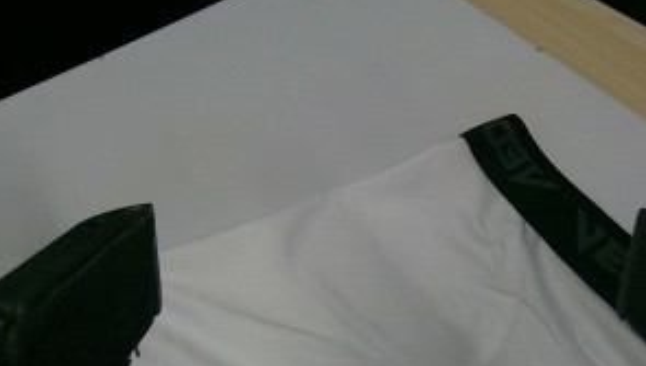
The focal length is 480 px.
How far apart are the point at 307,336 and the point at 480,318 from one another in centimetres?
8.0

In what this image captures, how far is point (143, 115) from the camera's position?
1.064ft

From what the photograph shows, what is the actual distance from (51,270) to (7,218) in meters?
0.270

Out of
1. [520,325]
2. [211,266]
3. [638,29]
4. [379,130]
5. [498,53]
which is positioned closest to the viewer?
[520,325]

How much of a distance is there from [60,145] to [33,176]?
2.6 cm

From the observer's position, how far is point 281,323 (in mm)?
226

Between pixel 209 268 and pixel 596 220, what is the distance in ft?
0.649

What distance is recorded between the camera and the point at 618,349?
0.196 meters

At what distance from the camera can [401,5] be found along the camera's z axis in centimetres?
35.5

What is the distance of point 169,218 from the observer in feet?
0.892

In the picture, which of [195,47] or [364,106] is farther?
[195,47]

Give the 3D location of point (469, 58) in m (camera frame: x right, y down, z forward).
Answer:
(0.098, -0.083, 0.314)

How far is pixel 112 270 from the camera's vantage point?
7.2 cm

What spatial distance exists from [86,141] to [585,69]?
34.3 cm

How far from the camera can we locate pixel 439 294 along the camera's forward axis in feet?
0.731

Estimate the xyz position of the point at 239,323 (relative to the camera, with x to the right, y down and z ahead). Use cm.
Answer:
(-4.0, 6.7, 22.9)

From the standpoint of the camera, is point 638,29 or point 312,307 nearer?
point 312,307

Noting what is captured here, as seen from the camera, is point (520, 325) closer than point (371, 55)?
Yes

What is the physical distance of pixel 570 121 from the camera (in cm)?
27.3

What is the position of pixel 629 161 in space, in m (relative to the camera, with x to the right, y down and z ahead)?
(0.167, -0.012, 0.252)

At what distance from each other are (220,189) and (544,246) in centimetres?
17.7

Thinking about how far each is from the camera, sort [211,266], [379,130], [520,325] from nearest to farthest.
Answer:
[520,325] < [211,266] < [379,130]

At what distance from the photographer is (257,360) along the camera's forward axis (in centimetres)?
21.7
